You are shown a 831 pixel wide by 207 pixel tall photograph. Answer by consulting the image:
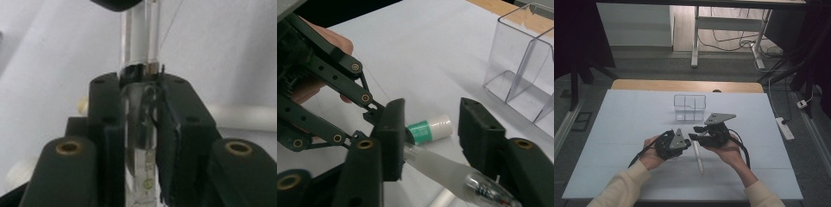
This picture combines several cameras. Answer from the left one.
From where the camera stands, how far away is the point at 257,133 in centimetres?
17.1

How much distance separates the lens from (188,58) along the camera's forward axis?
20.4 cm

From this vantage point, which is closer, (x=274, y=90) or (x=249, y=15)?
(x=274, y=90)

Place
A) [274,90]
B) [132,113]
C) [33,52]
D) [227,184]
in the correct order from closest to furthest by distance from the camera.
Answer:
[227,184] < [132,113] < [274,90] < [33,52]

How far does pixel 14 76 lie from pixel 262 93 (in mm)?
162

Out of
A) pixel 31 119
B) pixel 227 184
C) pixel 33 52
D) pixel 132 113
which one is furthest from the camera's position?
pixel 33 52

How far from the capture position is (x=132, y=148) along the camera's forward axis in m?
0.096

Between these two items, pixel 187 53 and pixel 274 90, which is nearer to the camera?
pixel 274 90

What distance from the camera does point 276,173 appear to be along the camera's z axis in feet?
0.234

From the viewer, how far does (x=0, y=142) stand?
0.198 metres

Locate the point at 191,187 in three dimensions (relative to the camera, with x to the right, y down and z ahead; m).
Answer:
(0.014, 0.021, 0.082)

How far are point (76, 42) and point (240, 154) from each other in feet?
0.573

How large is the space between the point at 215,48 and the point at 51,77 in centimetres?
10.8

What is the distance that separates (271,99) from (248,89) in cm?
1.4

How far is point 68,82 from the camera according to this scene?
212 mm

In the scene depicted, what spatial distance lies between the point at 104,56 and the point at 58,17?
0.059 metres

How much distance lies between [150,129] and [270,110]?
93 millimetres

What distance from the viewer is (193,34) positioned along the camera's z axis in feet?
0.696

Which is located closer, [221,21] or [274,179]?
[274,179]

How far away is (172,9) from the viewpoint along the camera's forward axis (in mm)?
226

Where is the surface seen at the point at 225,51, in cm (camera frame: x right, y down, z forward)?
(5.2, -3.1, 20.1)

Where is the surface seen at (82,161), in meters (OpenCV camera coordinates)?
(-0.013, 0.013, 0.070)

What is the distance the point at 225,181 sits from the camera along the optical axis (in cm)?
6.9
